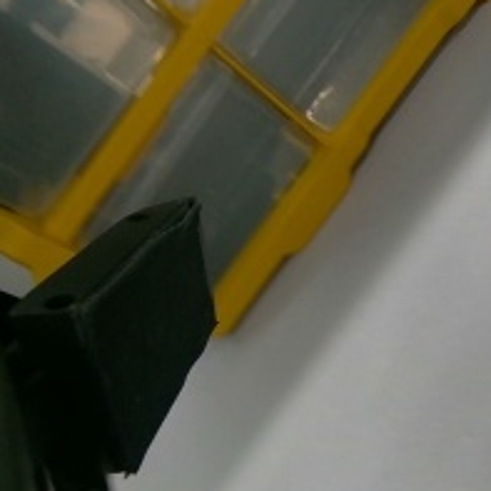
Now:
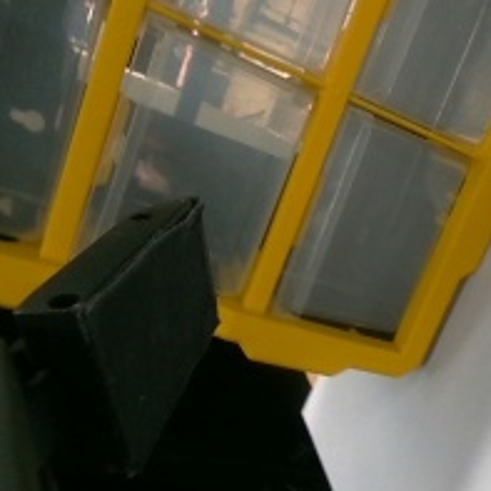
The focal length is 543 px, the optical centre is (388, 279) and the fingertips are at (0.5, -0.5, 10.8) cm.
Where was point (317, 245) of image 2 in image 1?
[147, 184]
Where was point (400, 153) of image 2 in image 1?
[251, 118]
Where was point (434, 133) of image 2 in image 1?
[290, 109]
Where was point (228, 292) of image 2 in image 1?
[28, 212]
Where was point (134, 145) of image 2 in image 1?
out of view
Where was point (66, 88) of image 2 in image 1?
out of view
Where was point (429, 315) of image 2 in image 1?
[247, 283]
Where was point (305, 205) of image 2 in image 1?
[139, 142]
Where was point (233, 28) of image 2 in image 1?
out of view
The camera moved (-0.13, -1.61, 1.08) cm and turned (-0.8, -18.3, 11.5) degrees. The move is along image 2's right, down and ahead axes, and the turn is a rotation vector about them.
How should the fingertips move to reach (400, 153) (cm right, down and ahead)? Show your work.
Match in image 1: (251, 118)
Lens distortion: small
With the camera's turn undone = (251, 118) rotated by (0.8, 18.3, -11.5) degrees = (397, 128)
Parallax in y = 128 − 153 = -25 px
Pixels from centre = 128 − 279 = -151 px
Depth = (focal length × move down − pixels from centre × move ahead) ÷ parallax = (543 × (-1.61) − (-151) × 1.08) ÷ (-25) = (-874.23 − (-163.08)) ÷ (-25) = -711.15 ÷ (-25) = 28.4 cm
Right of the camera = (x − centre x) × depth ÷ focal length = (400 − 388) × 28.4 ÷ 543 = 0.6 cm
Down from the camera = (y − centre y) × depth ÷ focal length = (153 − 279) × 28.4 ÷ 543 = -6.6 cm
From the fingertips = (right, down, depth) − fingertips = (0.6, -6.6, 28.4) − (0.5, -0.5, 10.8) = (0.1, -6.1, 17.6) cm
Between the fingers? no
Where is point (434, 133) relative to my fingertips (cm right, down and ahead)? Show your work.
Match in image 1: (290, 109)
Lens distortion: small
With the camera's turn undone = (290, 109) rotated by (0.8, 18.3, -11.5) degrees = (431, 109)
Parallax in y = 109 − 133 = -24 px
Pixels from centre = 109 − 279 = -170 px
Depth = (focal length × move down − pixels from centre × move ahead) ÷ parallax = (543 × (-1.61) − (-170) × 1.08) ÷ (-24) = (-874.23 − (-183.6)) ÷ (-24) = -690.63 ÷ (-24) = 28.8 cm
Right of the camera = (x − centre x) × depth ÷ focal length = (434 − 388) × 28.8 ÷ 543 = 2.4 cm
Down from the camera = (y − centre y) × depth ÷ focal length = (133 − 279) × 28.8 ÷ 543 = -7.7 cm
From the fingertips = (right, down, depth) − fingertips = (2.4, -7.7, 28.8) − (0.5, -0.5, 10.8) = (1.9, -7.2, 18.0) cm
Between the fingers? no
